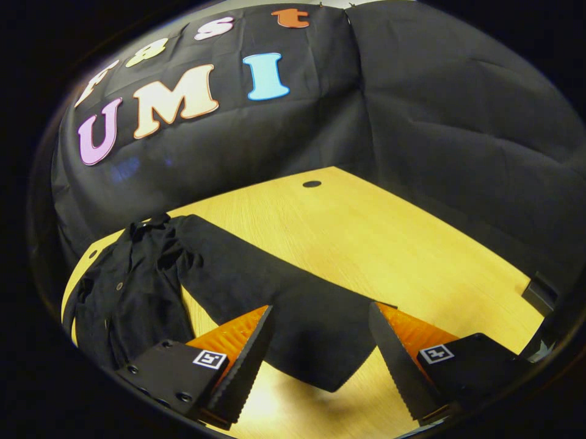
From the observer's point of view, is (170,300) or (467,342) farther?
(170,300)

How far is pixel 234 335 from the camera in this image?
9.4 centimetres

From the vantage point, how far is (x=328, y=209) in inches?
14.99

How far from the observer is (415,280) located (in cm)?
18.7

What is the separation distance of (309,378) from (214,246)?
269 mm

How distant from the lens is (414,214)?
1.008 feet

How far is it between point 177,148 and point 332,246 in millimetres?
687

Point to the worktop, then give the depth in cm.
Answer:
(368,231), 29.1 cm

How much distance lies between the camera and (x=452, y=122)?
434 millimetres

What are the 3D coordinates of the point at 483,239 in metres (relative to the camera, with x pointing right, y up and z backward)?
(0.666, -0.059, -0.473)

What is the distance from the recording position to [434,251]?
0.219 meters

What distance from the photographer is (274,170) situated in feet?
2.589

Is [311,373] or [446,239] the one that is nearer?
[311,373]

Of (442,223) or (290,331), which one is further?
(442,223)

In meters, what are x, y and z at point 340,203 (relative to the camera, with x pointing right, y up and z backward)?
(0.095, 0.038, -0.396)

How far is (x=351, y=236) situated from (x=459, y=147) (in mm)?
572

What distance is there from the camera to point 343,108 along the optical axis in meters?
0.738

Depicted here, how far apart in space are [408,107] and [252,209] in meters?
0.702
